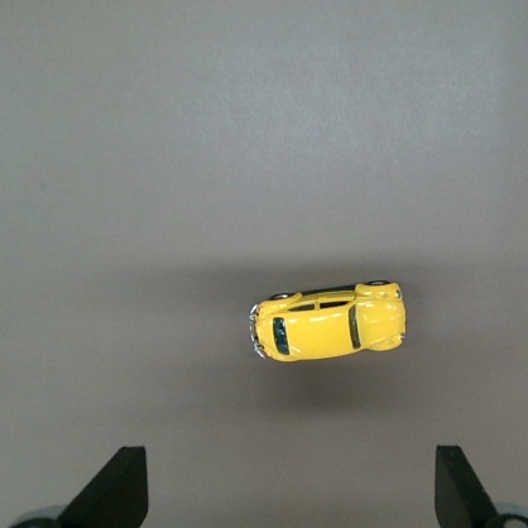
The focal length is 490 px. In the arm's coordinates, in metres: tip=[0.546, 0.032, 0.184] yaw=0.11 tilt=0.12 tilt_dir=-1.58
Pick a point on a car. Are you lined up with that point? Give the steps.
Car: at (326, 321)
Spot straight below the gripper: (311, 313)
Offset right in the image ≈ 0.009 m
Offset up in the image ≈ -0.006 m
Image right, in the arm's axes = (cos(yaw), sin(yaw)) = (cos(0.11), sin(0.11)) = (0.994, 0.110)
Image up, in the arm's axes = (-sin(yaw), cos(yaw)) = (-0.110, 0.994)
Move = offset right · image right + offset up · image up = 0.009 · (0.994, 0.110) + (-0.006) · (-0.110, 0.994) = (0.010, -0.005) m
New position = tip + move = (0.546, 0.032) + (0.010, -0.005) = (0.556, 0.027) m
Length of the move = √(0.010² + (-0.005)²) = 0.011 m
Lined up (within 0.02 m)? 0.011 < 0.02, so yes
